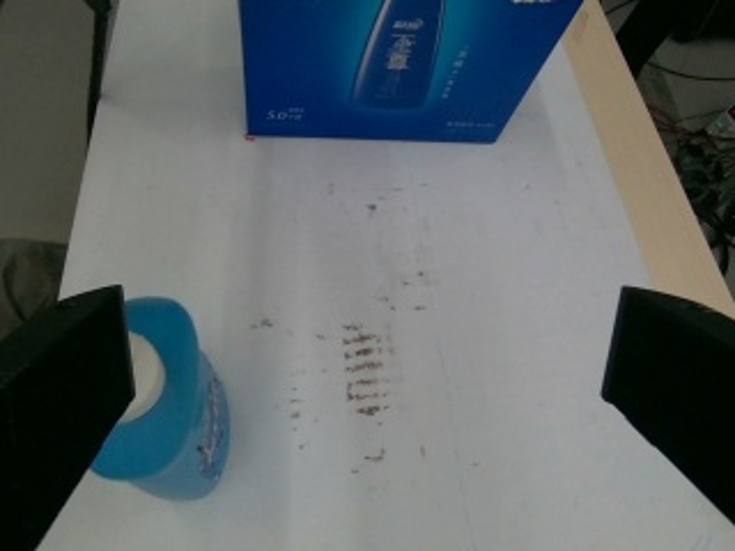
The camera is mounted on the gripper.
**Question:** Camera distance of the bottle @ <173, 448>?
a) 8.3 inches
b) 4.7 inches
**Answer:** a) 8.3 inches

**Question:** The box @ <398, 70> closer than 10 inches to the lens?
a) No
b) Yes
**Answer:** a) No

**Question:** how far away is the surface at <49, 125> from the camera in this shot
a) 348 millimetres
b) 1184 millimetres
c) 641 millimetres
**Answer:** b) 1184 millimetres

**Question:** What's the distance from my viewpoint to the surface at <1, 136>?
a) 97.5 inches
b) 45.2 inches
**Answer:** b) 45.2 inches

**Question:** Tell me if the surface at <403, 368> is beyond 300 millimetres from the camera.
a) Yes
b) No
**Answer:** a) Yes

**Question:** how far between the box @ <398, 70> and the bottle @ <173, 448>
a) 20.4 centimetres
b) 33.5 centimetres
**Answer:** b) 33.5 centimetres

